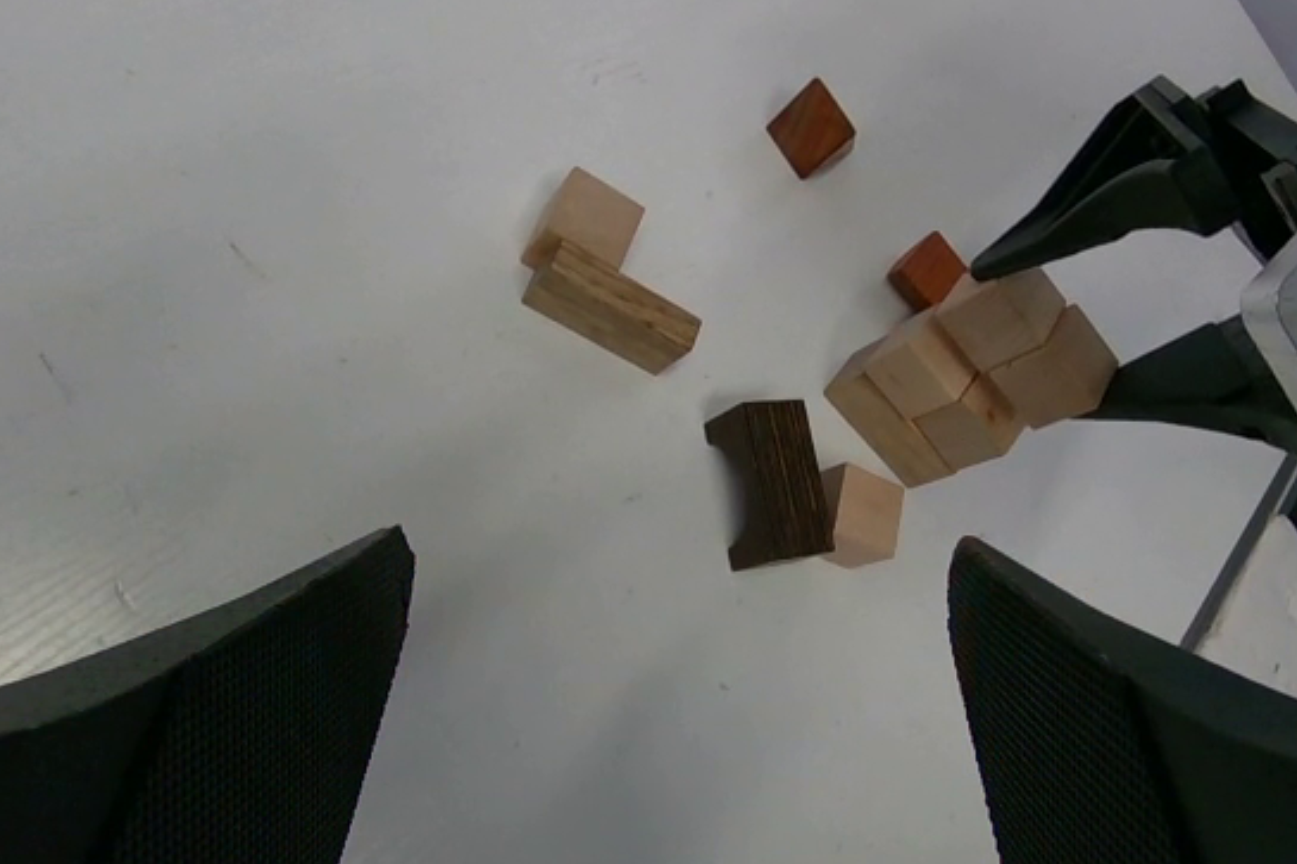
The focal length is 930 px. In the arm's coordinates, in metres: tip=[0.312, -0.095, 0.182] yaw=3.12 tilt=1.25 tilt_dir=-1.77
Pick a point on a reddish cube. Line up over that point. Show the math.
Reddish cube: pixel (810, 129)
Going straight down, the gripper lands at: (437, 650)
Offset right in the picture ≈ 0.134 m
Offset up in the picture ≈ 0.231 m
Picture right, in the arm's axes = (cos(yaw), sin(yaw)) = (cos(3.12), sin(3.12)) = (-1.000, 0.022)
Picture up, in the arm's axes = (-sin(yaw), cos(yaw)) = (-0.022, -1.000)
Move = offset right × picture right + offset up × picture up = 0.134 × (-1.000, 0.022) + 0.231 × (-0.022, -1.000) = (-0.139, -0.228) m
New position = tip + move = (0.312, -0.095) + (-0.139, -0.228) = (0.173, -0.323) m
Distance to move = √((-0.139)² + (-0.228)²) = 0.267 m
Lined up already (within 0.02 m)? 0.267 ≥ 0.02, so no
